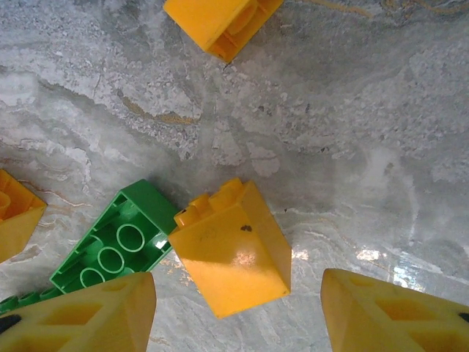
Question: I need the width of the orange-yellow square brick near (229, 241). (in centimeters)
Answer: approx. 4.1 cm

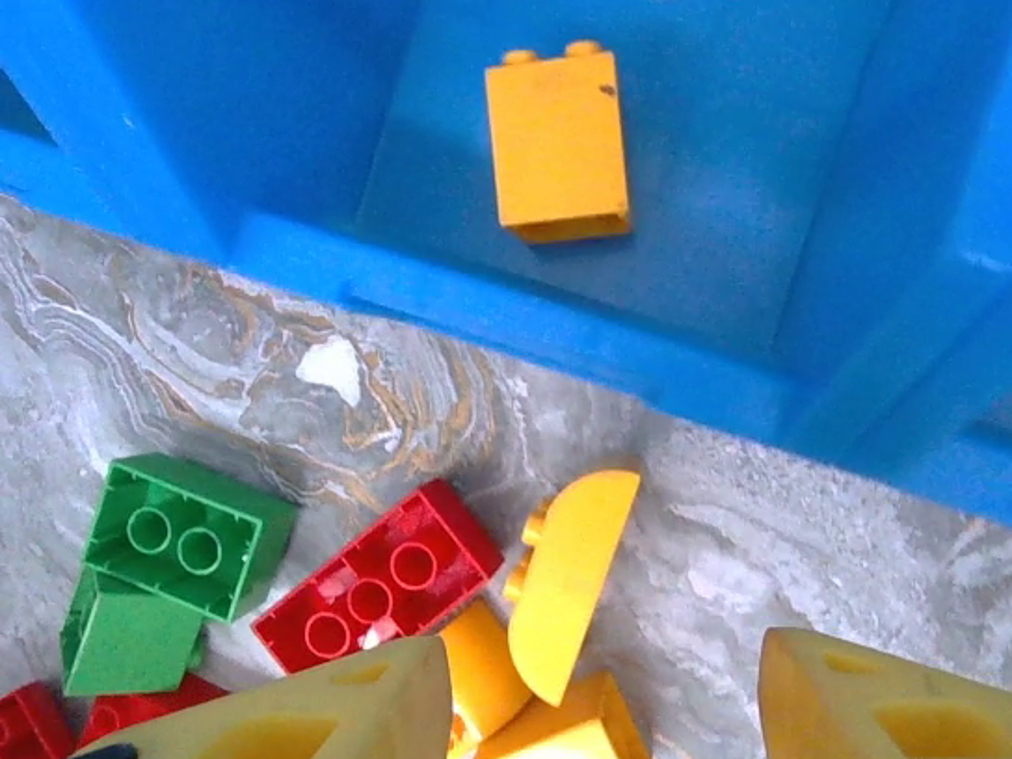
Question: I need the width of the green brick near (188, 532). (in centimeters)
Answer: approx. 3.6 cm

